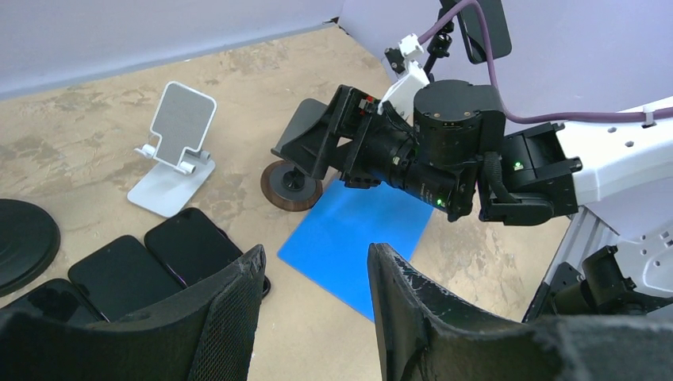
How far ahead of your fingertips is the black glossy smartphone at <120, 277>, counting only the way the gripper faces?
roughly 97 mm

Relative to the TCP, is the black glossy smartphone at <120, 277> off to the right? Return a boolean.
false

the white angled phone stand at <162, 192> less than 200 mm from the end effector fingertips
Return a boolean.
false

